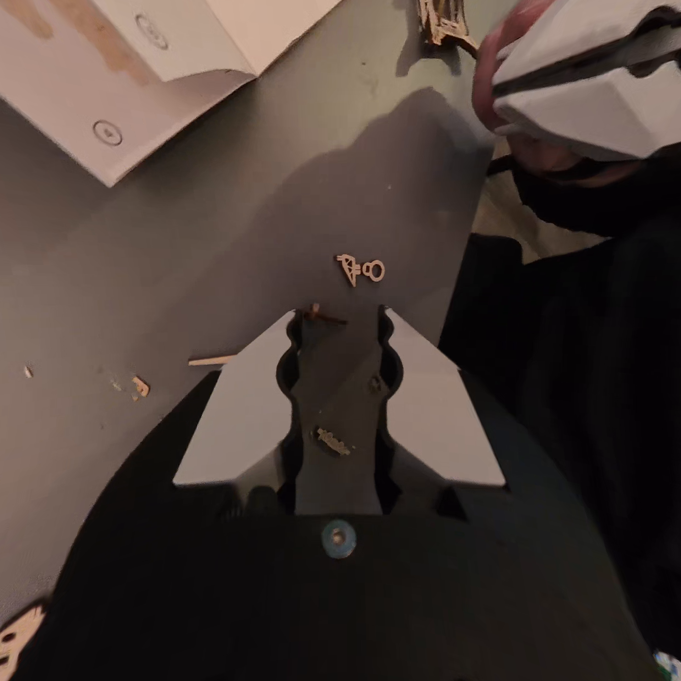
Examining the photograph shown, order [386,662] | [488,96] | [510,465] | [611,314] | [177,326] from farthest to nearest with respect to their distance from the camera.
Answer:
1. [611,314]
2. [488,96]
3. [177,326]
4. [510,465]
5. [386,662]

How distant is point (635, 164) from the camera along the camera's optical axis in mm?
159

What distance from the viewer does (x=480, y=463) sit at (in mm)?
65

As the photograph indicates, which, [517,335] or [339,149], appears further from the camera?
[517,335]

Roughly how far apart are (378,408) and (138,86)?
19.1cm

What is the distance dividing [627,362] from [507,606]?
20.8cm

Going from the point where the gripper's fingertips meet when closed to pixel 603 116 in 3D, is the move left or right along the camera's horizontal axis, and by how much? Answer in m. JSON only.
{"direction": "right", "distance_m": 0.074}

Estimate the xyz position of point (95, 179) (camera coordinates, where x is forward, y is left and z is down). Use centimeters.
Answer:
(10.2, 8.8, -5.8)

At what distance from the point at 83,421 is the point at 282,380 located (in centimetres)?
8.3

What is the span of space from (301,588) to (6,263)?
131 mm

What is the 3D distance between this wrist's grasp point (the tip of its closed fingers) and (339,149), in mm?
88

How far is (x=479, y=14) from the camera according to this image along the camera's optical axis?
0.198 meters

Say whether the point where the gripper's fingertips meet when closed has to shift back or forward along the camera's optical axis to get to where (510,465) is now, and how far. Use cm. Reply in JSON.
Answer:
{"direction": "back", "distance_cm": 8.7}

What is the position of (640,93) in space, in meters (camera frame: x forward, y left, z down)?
(0.078, -0.082, -0.068)

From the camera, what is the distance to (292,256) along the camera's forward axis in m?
0.148

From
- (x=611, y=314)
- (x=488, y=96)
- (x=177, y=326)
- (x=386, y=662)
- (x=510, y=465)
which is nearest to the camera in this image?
(x=386, y=662)

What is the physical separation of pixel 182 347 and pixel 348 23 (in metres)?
0.182

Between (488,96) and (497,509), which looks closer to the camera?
(497,509)

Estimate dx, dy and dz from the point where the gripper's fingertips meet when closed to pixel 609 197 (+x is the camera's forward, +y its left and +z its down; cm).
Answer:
(6.6, -20.4, -9.4)

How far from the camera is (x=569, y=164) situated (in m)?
0.141

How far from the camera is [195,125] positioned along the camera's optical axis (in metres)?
0.117

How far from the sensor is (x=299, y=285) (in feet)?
0.503

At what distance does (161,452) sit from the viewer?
68 mm

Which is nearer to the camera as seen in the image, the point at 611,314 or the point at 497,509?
the point at 497,509

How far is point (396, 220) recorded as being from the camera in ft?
0.606

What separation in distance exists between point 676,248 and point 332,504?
0.904 ft

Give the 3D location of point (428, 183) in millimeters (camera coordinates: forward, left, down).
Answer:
(196, -61, -107)
